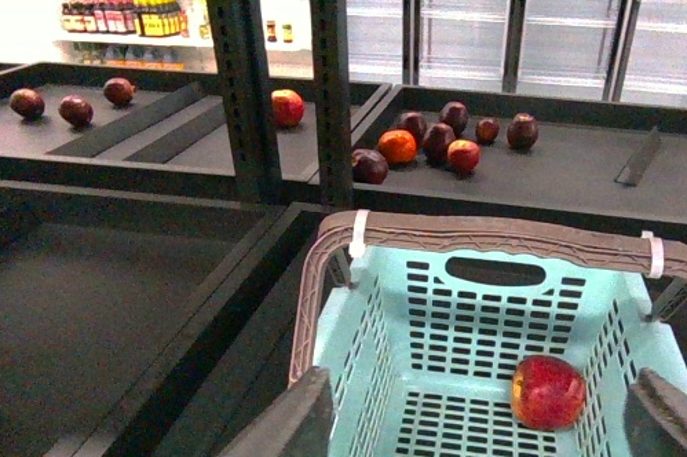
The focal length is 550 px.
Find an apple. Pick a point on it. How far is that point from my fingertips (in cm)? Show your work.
Where the fingertips would meet: at (474, 382), depth ~ 10.2 cm
Apple: at (548, 390), depth ~ 56.8 cm
Forward = object depth - fingertip depth = 56.8 - 10.2 = 46.6 cm
Right of the fingertips ~ 11.8 cm
Down from the fingertips ~ 10.6 cm
Distance = sqrt(forward**2 + right**2 + down**2) = sqrt(46.6**2 + 11.8**2 + 10.6**2) = 49.2 cm
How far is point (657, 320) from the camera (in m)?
0.46
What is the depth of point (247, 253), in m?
0.79
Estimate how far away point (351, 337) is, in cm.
48.8
